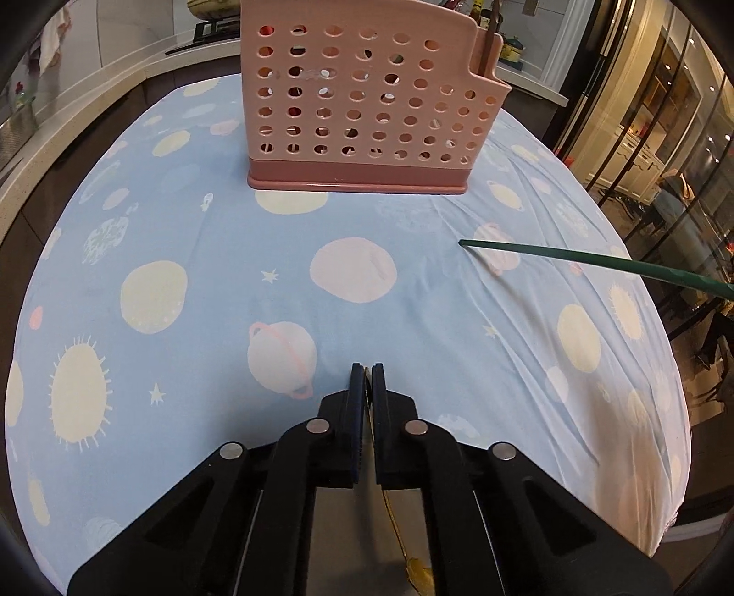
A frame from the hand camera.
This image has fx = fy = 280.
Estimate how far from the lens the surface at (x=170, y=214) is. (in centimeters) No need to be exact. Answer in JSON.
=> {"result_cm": 16}
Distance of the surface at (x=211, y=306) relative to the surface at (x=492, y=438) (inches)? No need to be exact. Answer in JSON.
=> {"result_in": 6}
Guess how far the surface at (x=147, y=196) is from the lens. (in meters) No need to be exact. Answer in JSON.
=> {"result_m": 0.17}
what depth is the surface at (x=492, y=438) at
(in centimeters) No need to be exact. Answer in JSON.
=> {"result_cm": 12}
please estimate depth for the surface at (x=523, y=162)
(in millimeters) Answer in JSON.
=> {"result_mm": 294}
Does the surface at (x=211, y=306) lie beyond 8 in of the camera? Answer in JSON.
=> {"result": false}
